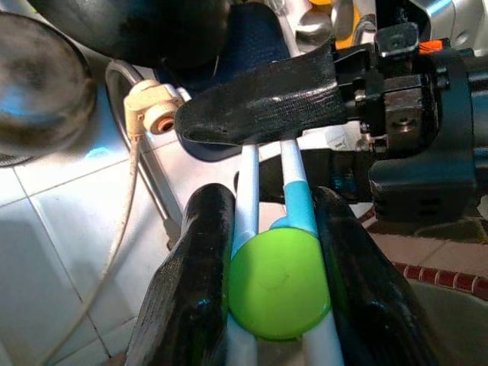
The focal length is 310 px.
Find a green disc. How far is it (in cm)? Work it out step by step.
Location: (278, 289)
Edges: (267, 232), (286, 338)
Size in the image = sqrt((286 - 267)^2 + (338 - 232)^2) = 108 px
Actual size: about 2.5 cm
Depth = focal length * actual size / size in the image = 310 * 2.5 / 108 = 7.2 cm
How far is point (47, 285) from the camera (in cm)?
45.4
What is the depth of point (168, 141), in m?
0.549
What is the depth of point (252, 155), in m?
0.114
